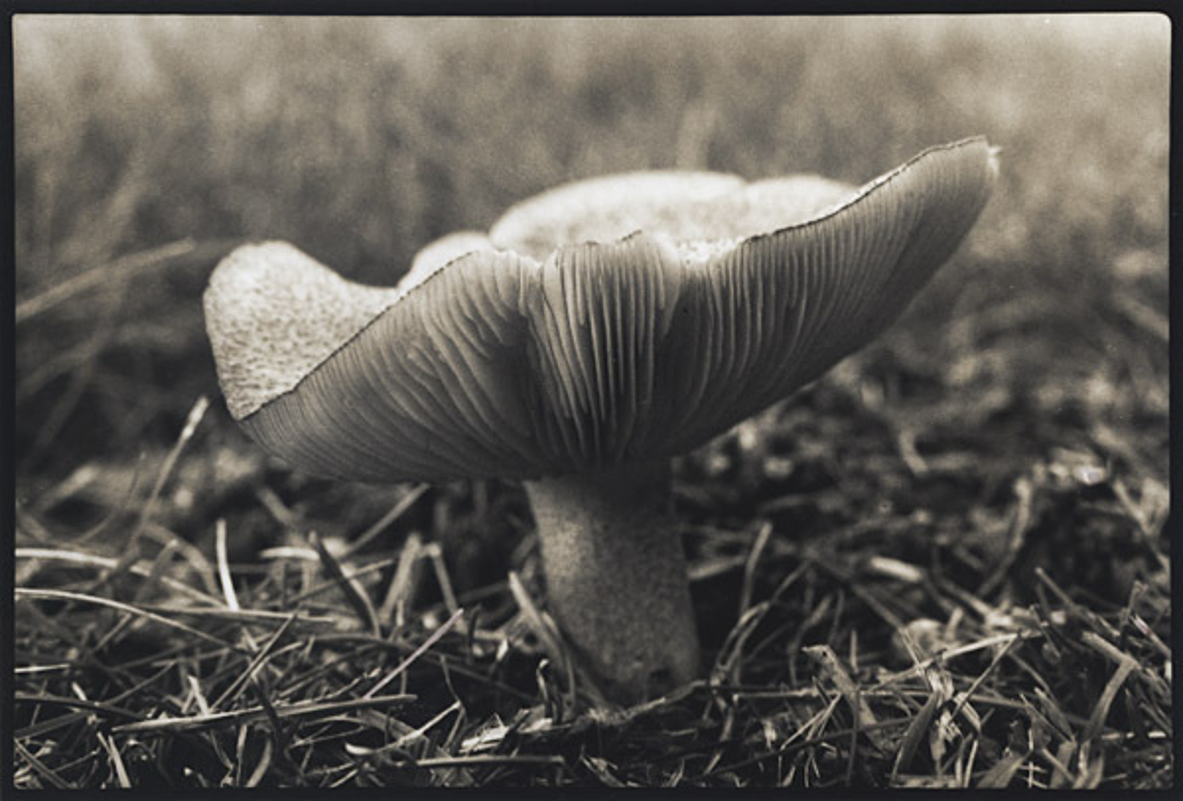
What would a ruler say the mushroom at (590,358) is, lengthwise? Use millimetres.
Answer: 92 mm.
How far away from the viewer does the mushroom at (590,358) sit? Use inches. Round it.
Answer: 7 in.
